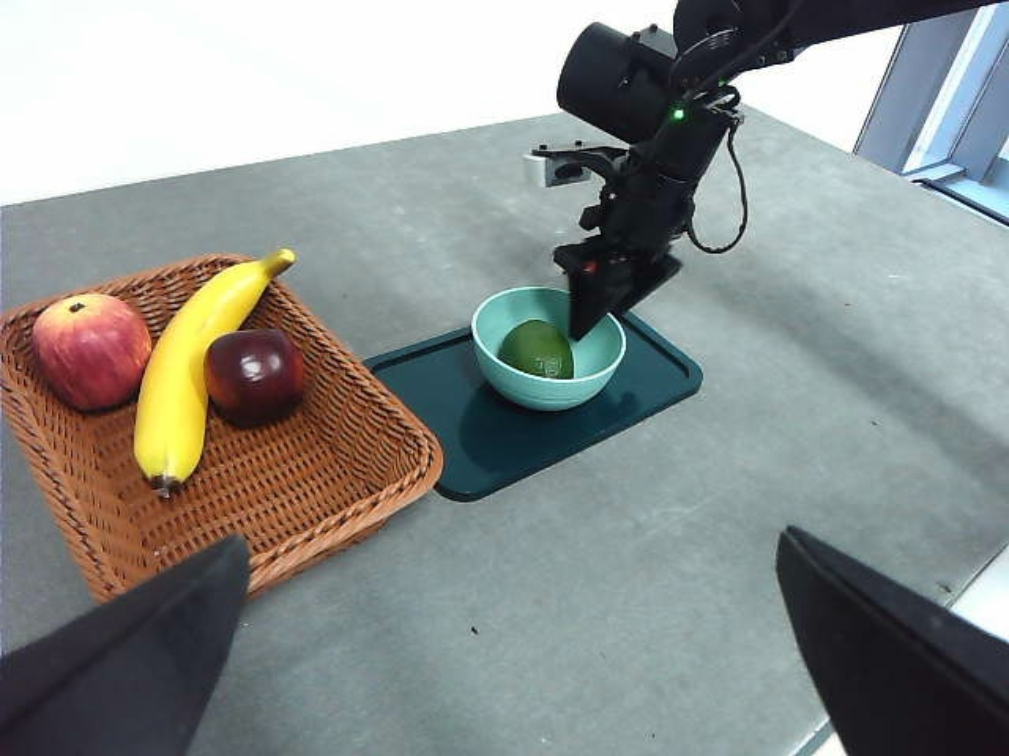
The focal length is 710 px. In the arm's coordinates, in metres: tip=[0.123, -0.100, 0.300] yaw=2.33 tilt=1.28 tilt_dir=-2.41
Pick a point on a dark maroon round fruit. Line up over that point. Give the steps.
Dark maroon round fruit: pixel (254, 377)
Spot straight below the gripper: below the picture
Gap right in the picture ≈ -0.155 m
Gap up in the picture ≈ 0.300 m
Picture right, in the arm's axes = (cos(yaw), sin(yaw)) = (cos(2.33), sin(2.33)) = (-0.688, 0.725)
Picture up, in the arm's axes = (-sin(yaw), cos(yaw)) = (-0.725, -0.688)
Move = gap right × picture right + gap up × picture up = -0.155 × (-0.688, 0.725) + 0.300 × (-0.725, -0.688) = (-0.111, -0.319) m
Goal = tip + move = (0.123, -0.100) + (-0.111, -0.319) = (0.012, -0.419) m
Distance to move = √((-0.111)² + (-0.319)²) = 0.338 m
Already lined up (within 0.02 m)? 0.338 ≥ 0.02, so no
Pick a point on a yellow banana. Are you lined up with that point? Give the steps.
Yellow banana: pixel (194, 374)
Spot straight below the gripper: below the picture
Gap right in the picture ≈ -0.200 m
Gap up in the picture ≈ 0.312 m
Picture right, in the arm's axes = (cos(yaw), sin(yaw)) = (cos(2.33), sin(2.33)) = (-0.688, 0.725)
Picture up, in the arm's axes = (-sin(yaw), cos(yaw)) = (-0.725, -0.688)
Move = gap right × picture right + gap up × picture up = -0.200 × (-0.688, 0.725) + 0.312 × (-0.725, -0.688) = (-0.089, -0.360) m
Goal = tip + move = (0.123, -0.100) + (-0.089, -0.360) = (0.034, -0.460) m
Distance to move = √((-0.089)² + (-0.360)²) = 0.371 m
Lined up (within 0.02 m)? 0.371 ≥ 0.02, so no
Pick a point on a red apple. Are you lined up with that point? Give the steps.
Red apple: pixel (89, 348)
Spot straight below the gripper: below the picture
Gap right in the picture ≈ -0.259 m
Gap up in the picture ≈ 0.304 m
Picture right, in the arm's axes = (cos(yaw), sin(yaw)) = (cos(2.33), sin(2.33)) = (-0.688, 0.725)
Picture up, in the arm's axes = (-sin(yaw), cos(yaw)) = (-0.725, -0.688)
Move = gap right × picture right + gap up × picture up = -0.259 × (-0.688, 0.725) + 0.304 × (-0.725, -0.688) = (-0.042, -0.397) m
Goal = tip + move = (0.123, -0.100) + (-0.042, -0.397) = (0.081, -0.497) m
Distance to move = √((-0.042)² + (-0.397)²) = 0.399 m
Lined up (within 0.02 m)? 0.399 ≥ 0.02, so no
